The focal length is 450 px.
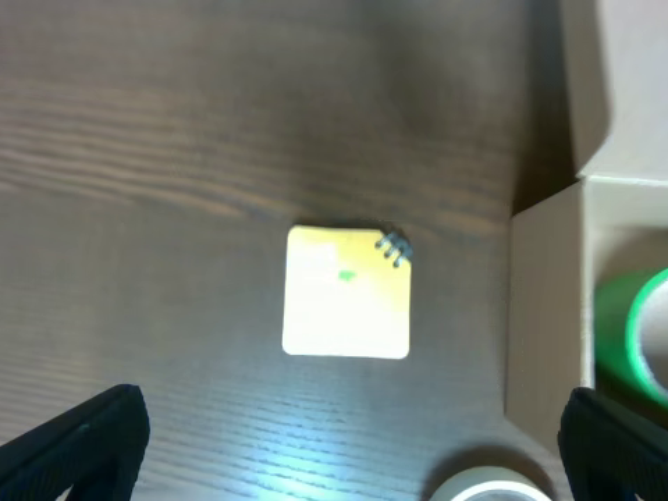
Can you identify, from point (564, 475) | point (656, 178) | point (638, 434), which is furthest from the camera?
point (564, 475)

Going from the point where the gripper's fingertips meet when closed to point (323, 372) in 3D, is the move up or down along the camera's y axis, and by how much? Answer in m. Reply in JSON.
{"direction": "down", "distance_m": 0.045}

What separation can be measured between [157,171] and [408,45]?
195 mm

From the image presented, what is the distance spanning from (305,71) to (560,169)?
0.620ft

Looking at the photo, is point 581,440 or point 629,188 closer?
point 581,440

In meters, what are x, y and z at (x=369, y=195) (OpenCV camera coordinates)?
(0.024, -0.037, 0.306)

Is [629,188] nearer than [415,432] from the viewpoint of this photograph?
Yes

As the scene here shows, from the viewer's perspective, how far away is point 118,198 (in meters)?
0.309

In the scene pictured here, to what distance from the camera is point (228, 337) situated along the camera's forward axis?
29.7cm

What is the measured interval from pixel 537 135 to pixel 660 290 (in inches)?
5.20

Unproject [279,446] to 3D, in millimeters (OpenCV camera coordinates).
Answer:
(-35, 125, 289)

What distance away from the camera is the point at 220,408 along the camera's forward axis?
29.3 centimetres

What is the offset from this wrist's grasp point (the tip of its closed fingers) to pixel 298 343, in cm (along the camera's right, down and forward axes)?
(-2.4, 2.3, 18.5)

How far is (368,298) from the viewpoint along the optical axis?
280 millimetres

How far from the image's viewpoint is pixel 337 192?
0.306 m

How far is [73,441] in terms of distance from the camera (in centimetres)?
7.4

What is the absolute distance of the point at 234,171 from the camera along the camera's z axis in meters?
0.310

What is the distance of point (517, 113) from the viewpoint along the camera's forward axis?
0.309 meters

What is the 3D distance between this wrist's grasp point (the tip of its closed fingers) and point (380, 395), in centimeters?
20.7

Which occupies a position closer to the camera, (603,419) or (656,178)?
(603,419)

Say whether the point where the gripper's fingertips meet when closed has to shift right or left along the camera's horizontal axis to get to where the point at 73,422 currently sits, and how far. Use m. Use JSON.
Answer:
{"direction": "left", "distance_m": 0.046}

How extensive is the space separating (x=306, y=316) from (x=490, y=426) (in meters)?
0.139

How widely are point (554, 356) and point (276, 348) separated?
166mm

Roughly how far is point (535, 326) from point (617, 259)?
0.095 metres

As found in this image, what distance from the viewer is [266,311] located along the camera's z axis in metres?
0.299

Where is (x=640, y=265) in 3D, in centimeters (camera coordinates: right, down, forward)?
(20.6, 1.0, 29.3)

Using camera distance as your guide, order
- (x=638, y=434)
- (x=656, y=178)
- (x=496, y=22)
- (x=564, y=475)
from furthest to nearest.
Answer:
1. (x=496, y=22)
2. (x=564, y=475)
3. (x=656, y=178)
4. (x=638, y=434)
